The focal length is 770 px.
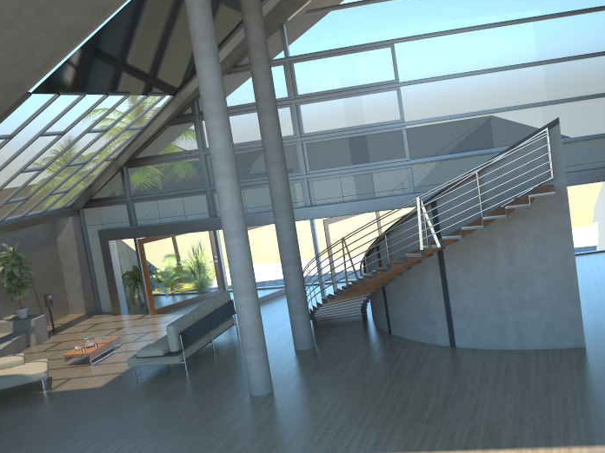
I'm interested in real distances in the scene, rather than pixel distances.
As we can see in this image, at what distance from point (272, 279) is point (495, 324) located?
8.13 m

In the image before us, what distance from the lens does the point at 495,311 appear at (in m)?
12.4

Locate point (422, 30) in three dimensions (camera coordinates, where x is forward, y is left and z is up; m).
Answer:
(16.95, -2.68, 4.37)

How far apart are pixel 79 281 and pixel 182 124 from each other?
561 centimetres

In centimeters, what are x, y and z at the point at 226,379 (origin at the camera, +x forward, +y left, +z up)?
(1338, 129, -263)

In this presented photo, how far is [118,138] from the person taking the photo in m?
17.6

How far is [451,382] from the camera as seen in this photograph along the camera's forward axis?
37.4ft

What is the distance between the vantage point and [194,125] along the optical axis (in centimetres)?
1886

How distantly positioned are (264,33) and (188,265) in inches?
329

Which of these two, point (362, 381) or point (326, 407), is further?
point (362, 381)

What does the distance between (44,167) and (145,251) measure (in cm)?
415

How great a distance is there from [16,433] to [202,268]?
8.87 m

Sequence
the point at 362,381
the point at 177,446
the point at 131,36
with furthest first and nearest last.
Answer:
1. the point at 131,36
2. the point at 362,381
3. the point at 177,446

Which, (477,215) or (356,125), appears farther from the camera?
(356,125)

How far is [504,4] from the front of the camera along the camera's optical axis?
54.5ft

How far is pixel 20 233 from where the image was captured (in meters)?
20.2

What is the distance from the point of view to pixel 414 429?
9.91 meters

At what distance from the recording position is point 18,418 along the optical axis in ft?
43.1

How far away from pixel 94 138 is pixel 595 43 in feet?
36.2

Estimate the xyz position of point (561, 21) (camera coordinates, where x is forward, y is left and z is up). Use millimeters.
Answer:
(16467, -5657, 4501)

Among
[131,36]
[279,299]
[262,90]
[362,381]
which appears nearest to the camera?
[362,381]

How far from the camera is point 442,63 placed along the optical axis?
667 inches

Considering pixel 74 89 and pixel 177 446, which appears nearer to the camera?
pixel 177 446
